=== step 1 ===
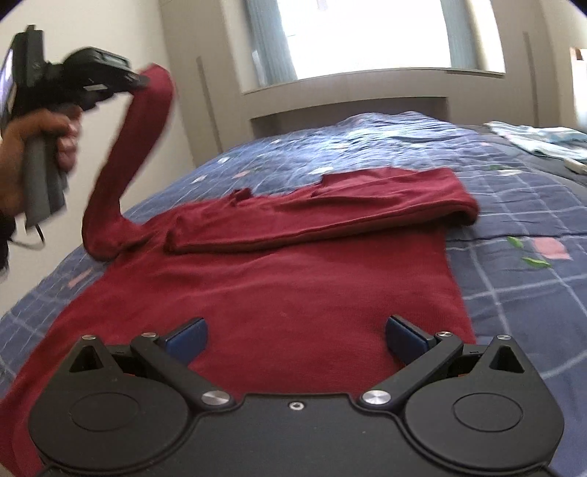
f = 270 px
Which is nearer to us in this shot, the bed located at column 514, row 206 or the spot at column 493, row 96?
bed located at column 514, row 206
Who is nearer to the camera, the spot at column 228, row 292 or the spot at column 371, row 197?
spot at column 228, row 292
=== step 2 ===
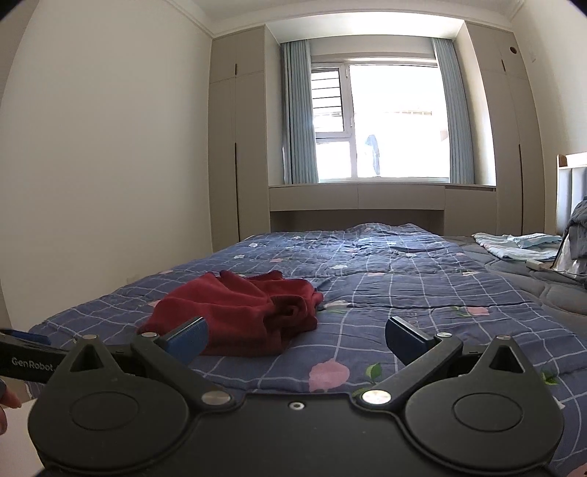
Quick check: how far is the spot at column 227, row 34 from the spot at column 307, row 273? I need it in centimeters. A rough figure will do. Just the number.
257
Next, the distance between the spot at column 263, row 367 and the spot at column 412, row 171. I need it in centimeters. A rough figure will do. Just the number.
254
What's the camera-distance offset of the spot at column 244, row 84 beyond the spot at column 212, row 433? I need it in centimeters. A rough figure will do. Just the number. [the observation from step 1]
163
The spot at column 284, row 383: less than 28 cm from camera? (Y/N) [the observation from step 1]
Y
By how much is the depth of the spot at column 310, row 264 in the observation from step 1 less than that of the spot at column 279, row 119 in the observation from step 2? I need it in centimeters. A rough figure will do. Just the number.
212
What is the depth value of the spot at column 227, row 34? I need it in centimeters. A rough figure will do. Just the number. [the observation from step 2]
196
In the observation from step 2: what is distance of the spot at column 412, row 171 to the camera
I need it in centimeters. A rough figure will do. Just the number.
237
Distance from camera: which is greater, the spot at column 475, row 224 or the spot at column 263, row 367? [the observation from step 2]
spot at column 475, row 224
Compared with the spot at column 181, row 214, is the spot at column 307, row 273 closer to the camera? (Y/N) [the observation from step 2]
Y
